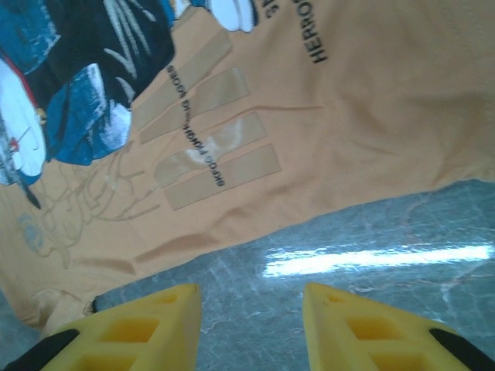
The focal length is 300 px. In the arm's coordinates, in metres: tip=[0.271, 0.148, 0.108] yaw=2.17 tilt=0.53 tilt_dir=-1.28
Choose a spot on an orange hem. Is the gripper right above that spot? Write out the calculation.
Orange hem: at (456, 176)
Spot straight below the gripper: (332, 202)
Offset right in the image ~ 0.056 m
Offset up in the image ~ 0.024 m
Image right, in the arm's axes = (cos(yaw), sin(yaw)) = (cos(2.17), sin(2.17)) = (-0.564, 0.826)
Image up, in the arm's axes = (-sin(yaw), cos(yaw)) = (-0.826, -0.564)
Move = offset right * image right + offset up * image up = 0.056 * (-0.564, 0.826) + 0.024 * (-0.826, -0.564) = (-0.051, 0.033) m
Target = tip + move = (0.271, 0.148) + (-0.051, 0.033) = (0.220, 0.181) m
Length of the move = sqrt((-0.051)**2 + 0.033**2) = 0.061 m
Lined up (within 0.02 m)? 0.061 >= 0.02, so no
